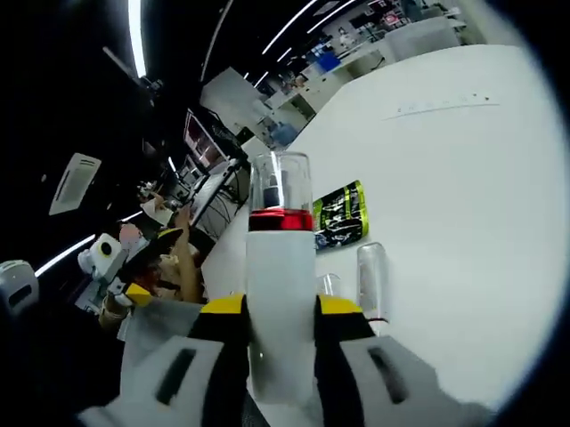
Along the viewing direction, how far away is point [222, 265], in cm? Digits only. 47.4
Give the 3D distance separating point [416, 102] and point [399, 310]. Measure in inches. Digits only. 16.5
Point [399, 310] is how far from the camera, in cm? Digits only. 13.2
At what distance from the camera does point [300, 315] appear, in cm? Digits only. 8.6
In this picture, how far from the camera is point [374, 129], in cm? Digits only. 34.9
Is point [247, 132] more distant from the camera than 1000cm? no
